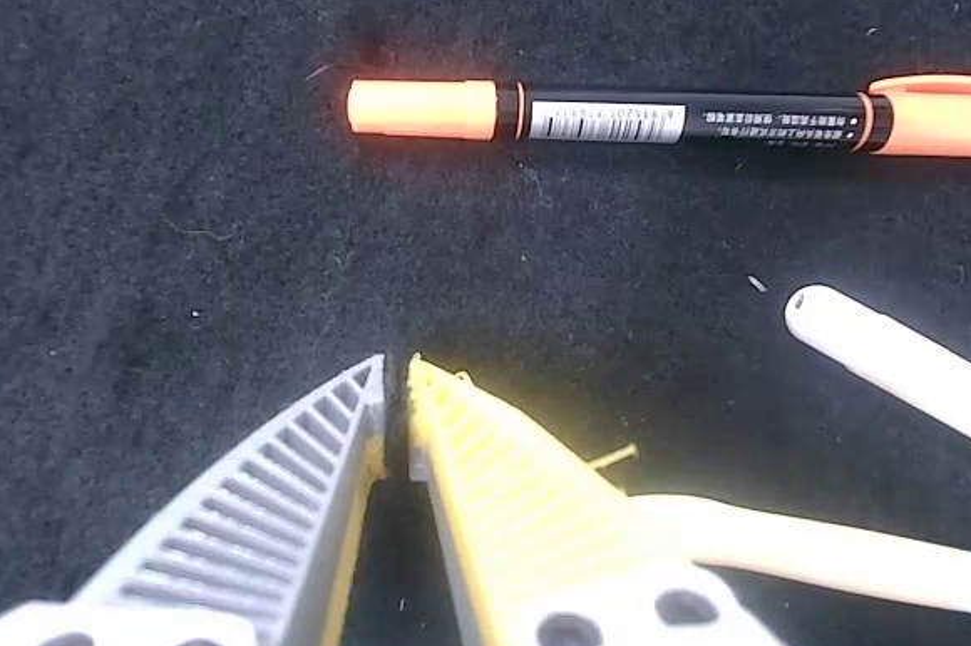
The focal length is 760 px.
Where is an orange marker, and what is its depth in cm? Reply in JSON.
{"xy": [678, 119], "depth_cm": 15.0}
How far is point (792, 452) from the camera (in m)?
0.151
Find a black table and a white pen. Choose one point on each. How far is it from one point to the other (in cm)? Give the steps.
Black table: at (128, 112), depth ≈ 15.7 cm
White pen: at (913, 372), depth ≈ 14.5 cm
Offset in the image plane ≈ 16.3 cm
Depth offset = 15.7 − 14.5 = 1.2 cm
Distance = √(offset in the image plane² + depth offset²) = √(16.3² + 1.2²) = 16.3 cm
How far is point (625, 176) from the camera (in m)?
0.155
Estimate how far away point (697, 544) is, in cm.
12.9
